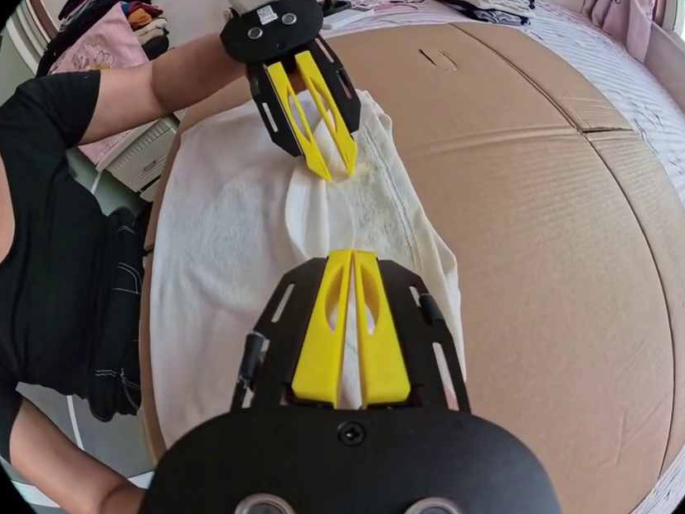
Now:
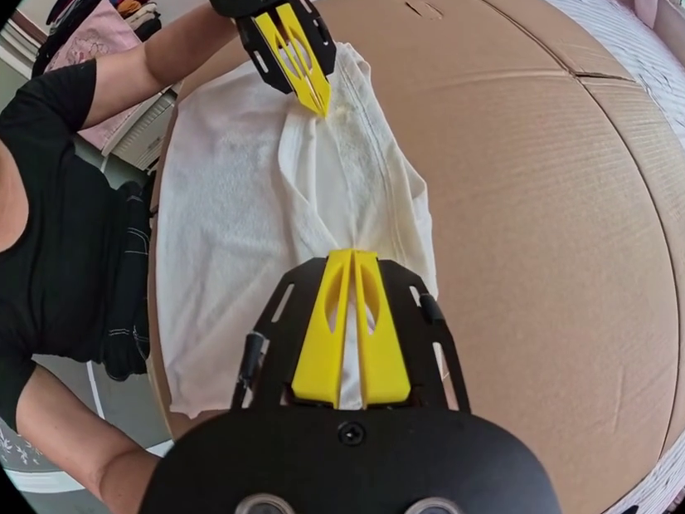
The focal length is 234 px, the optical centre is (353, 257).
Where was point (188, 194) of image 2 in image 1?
[188, 240]
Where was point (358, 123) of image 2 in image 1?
[382, 184]
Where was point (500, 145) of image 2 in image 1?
[520, 214]
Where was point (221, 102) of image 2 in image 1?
[228, 140]
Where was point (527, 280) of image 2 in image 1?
[545, 349]
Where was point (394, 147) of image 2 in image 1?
[421, 214]
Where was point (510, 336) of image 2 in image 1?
[529, 403]
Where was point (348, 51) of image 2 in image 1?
[368, 101]
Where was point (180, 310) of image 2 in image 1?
[176, 370]
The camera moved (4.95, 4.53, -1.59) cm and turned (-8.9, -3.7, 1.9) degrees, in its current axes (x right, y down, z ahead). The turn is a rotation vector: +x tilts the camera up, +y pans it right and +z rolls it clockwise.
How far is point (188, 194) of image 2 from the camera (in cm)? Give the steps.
In image 1: (188, 240)
Lens distortion: too large to triangulate
Estimated depth ≈ 38.5 cm
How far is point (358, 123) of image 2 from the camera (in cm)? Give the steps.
In image 1: (382, 184)
Lens distortion: too large to triangulate
Estimated depth ≈ 31.4 cm
